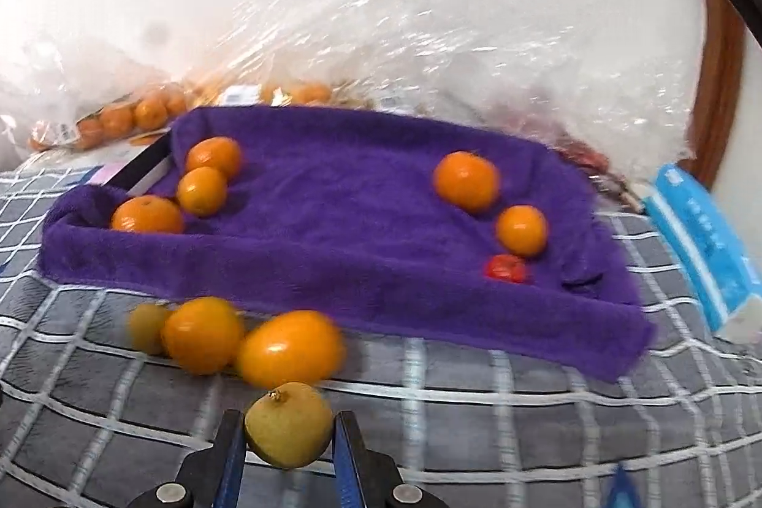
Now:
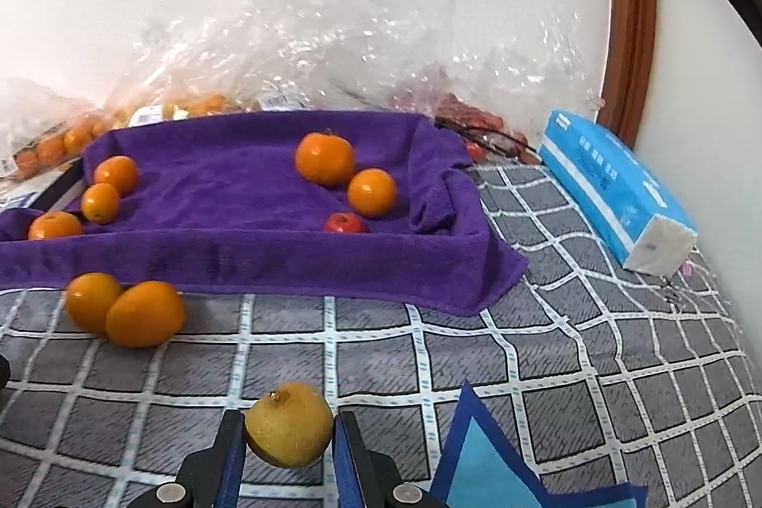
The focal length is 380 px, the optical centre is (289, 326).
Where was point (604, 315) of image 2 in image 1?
[710, 389]
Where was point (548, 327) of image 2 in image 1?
[671, 399]
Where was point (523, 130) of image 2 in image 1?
[625, 174]
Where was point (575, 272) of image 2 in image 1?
[687, 342]
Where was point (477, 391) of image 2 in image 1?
[626, 464]
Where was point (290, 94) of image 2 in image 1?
[409, 98]
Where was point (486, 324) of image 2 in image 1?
[627, 393]
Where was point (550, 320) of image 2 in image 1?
[672, 392]
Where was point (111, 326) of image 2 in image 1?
[253, 366]
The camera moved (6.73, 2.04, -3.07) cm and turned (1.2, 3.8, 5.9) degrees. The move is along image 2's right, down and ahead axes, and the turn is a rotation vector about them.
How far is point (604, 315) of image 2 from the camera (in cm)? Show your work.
Match in image 1: (710, 389)
Lens distortion: too large to triangulate
Depth ≈ 15.8 cm
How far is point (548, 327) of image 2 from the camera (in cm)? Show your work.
Match in image 1: (671, 399)
Lens distortion: too large to triangulate
Depth ≈ 16.4 cm
